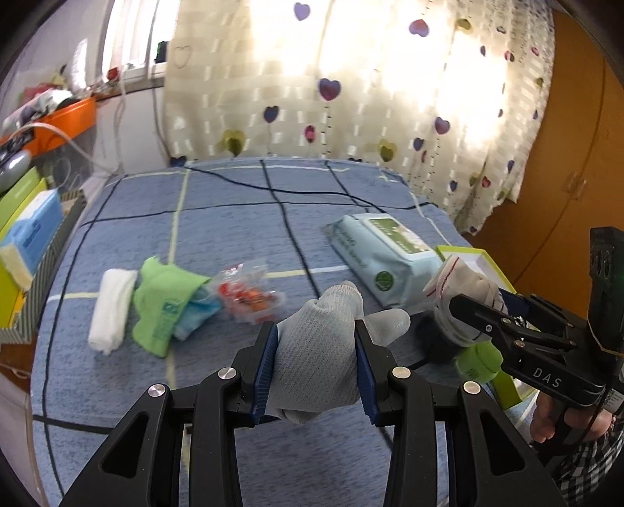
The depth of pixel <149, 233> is 28.7 cm.
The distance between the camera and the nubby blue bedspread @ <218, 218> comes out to 33.9 cm.
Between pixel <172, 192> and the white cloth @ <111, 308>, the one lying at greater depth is pixel <172, 192>.
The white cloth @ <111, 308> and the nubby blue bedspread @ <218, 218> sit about 20.8 cm from each other.
